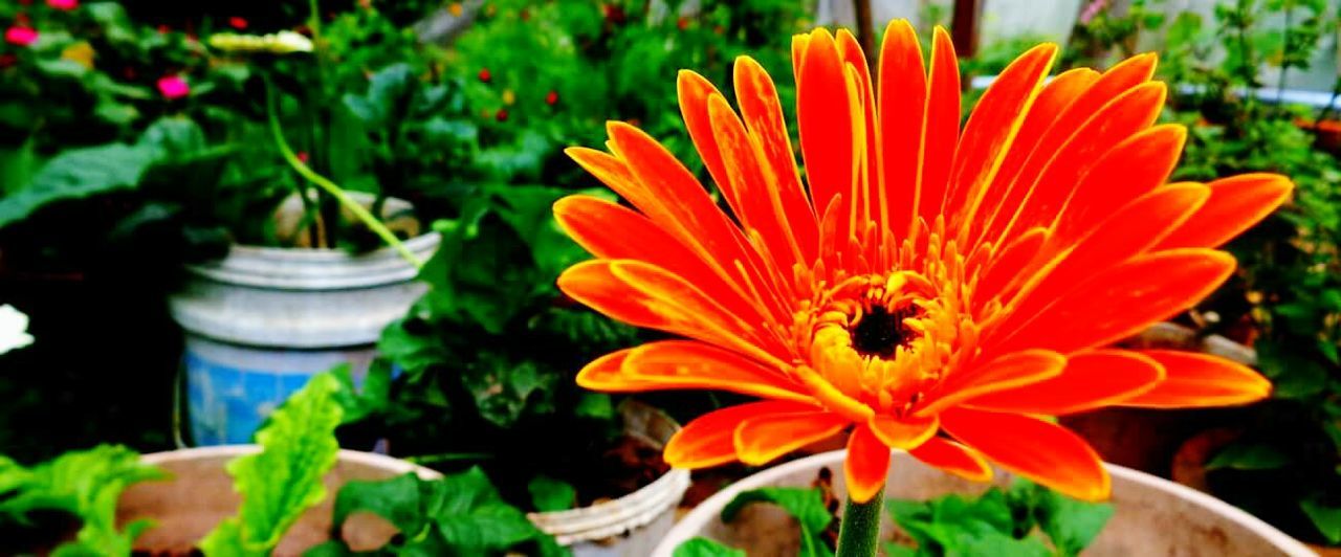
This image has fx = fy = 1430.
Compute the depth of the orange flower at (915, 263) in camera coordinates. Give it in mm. The orange flower at (915, 263) sits about 235mm away.
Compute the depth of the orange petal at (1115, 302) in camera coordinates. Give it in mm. The orange petal at (1115, 302) sits about 201mm away.
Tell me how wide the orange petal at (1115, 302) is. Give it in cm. About 1cm across.
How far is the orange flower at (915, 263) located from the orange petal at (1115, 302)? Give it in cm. Roughly 4cm in a straight line.
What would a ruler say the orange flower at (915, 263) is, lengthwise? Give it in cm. Best guess, 10cm.
